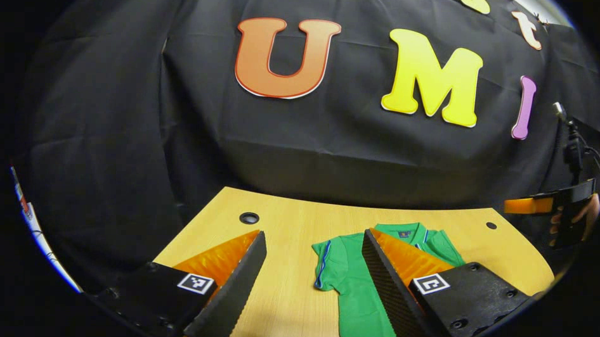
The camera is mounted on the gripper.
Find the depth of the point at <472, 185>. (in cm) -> 54.2 cm.
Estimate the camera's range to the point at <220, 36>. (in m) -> 0.481 m.
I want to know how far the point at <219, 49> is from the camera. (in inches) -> 19.5 in.
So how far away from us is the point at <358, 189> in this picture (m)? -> 0.603 m.
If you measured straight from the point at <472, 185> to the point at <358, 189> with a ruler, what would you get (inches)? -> 17.7 in.
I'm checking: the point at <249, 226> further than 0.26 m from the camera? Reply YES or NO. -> YES.
